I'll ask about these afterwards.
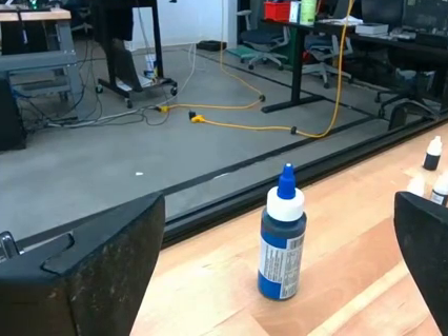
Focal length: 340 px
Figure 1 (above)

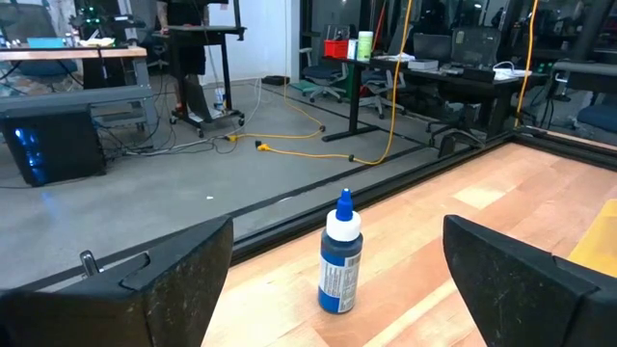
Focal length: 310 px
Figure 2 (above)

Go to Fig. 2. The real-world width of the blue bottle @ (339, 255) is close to 0.032 meters.
